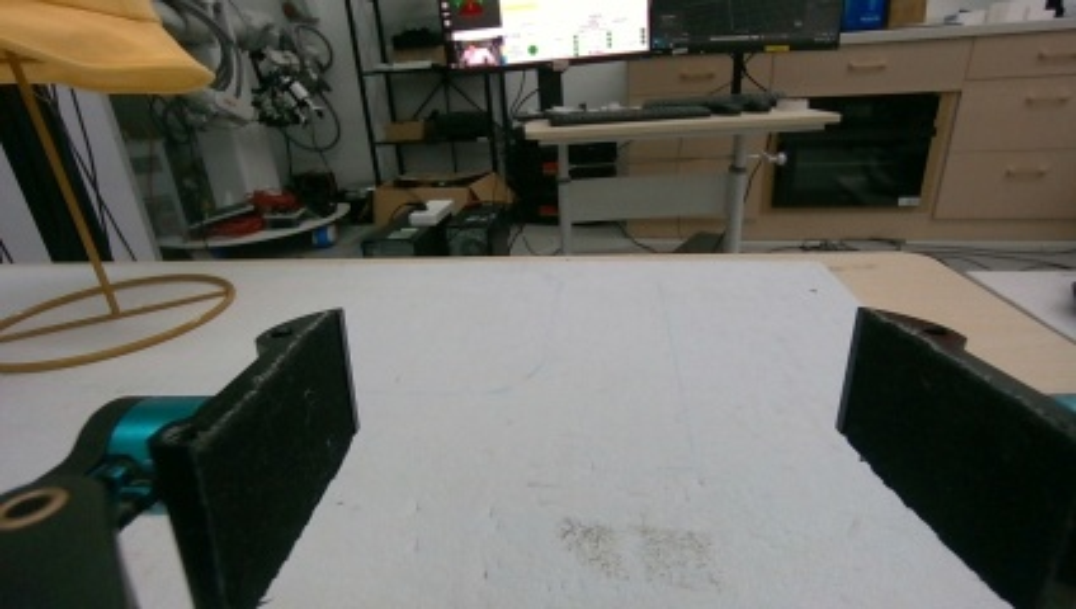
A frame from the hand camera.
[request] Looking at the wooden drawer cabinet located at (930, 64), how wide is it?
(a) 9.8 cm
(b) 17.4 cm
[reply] b
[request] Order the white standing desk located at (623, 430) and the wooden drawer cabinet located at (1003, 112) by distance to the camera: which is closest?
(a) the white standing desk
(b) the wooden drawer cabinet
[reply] a
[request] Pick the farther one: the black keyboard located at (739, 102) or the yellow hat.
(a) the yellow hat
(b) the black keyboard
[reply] b
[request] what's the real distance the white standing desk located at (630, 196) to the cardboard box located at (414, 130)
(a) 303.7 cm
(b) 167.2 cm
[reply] b
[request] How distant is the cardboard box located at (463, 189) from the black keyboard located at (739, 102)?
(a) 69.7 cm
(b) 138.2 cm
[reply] b
